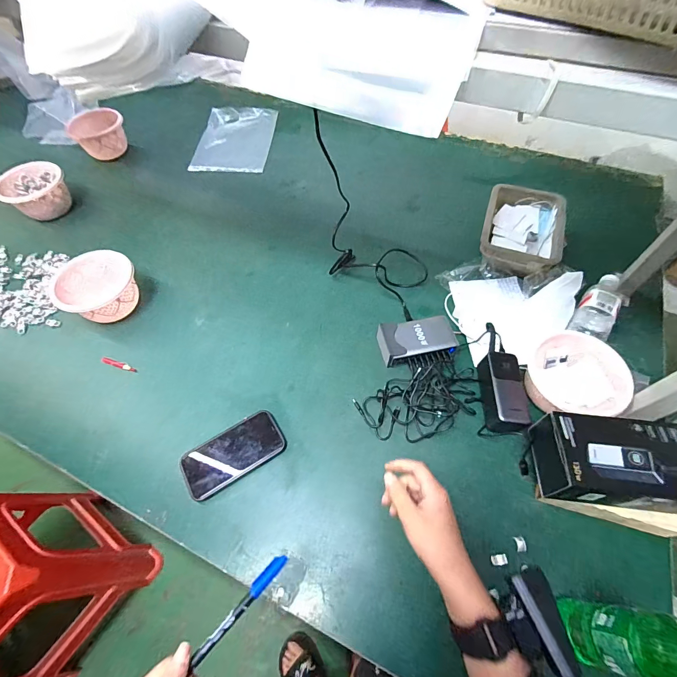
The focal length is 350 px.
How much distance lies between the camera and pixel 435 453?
555 mm

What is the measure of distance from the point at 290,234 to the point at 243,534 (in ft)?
2.028

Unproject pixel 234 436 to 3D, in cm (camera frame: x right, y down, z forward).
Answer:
(-17.1, 16.2, 57.1)

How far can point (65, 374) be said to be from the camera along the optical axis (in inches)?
26.25

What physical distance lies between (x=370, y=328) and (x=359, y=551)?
379 millimetres

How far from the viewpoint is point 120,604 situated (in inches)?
38.99

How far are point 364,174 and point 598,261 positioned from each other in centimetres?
61.2

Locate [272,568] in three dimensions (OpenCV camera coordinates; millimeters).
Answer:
(-69, 241, 362)

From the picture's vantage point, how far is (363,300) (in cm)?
71.9

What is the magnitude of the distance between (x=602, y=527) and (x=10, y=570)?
1.044 metres

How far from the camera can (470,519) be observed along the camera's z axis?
1.656 feet

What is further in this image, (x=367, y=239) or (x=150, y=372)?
(x=367, y=239)

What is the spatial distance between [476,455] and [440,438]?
0.059 meters

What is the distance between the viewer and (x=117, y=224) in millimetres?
862

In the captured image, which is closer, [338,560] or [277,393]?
[338,560]

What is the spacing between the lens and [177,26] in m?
0.343

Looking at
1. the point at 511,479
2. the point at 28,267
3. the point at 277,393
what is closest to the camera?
the point at 511,479

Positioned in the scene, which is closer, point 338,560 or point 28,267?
point 338,560

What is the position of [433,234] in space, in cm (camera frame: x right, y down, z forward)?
(22.0, -24.1, 80.2)

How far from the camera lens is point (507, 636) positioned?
0.276 m

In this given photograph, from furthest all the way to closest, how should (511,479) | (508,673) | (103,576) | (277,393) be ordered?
(103,576) → (277,393) → (511,479) → (508,673)

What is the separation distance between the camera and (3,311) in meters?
0.694

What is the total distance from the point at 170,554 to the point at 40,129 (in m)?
1.301
